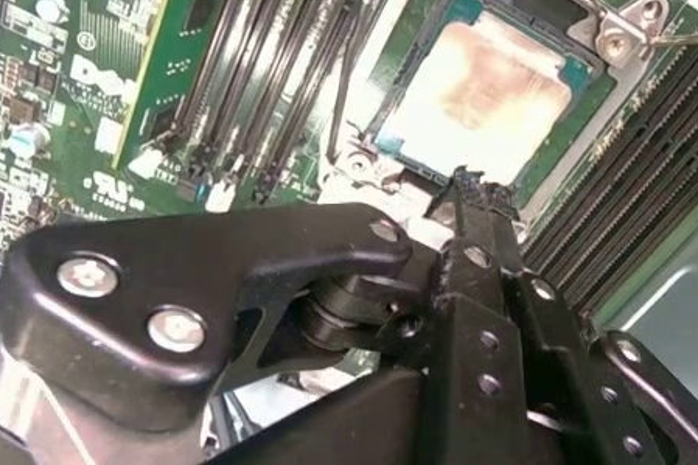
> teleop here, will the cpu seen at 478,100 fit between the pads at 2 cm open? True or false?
False.
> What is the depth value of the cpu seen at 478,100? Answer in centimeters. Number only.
18
